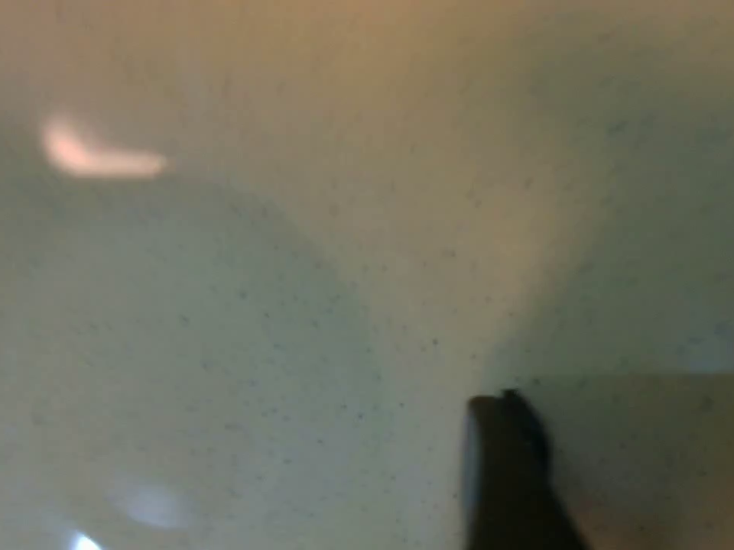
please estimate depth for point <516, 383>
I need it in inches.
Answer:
4
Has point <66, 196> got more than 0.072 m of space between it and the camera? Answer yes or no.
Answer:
Yes.
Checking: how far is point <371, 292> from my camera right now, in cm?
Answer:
12
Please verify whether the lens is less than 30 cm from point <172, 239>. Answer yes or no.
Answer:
Yes.
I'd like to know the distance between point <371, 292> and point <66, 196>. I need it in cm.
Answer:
6
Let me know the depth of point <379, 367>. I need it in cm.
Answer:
12
